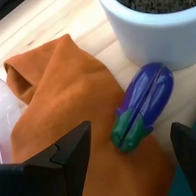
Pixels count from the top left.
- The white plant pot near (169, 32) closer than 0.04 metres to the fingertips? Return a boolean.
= false
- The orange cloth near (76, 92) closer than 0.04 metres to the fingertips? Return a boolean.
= false
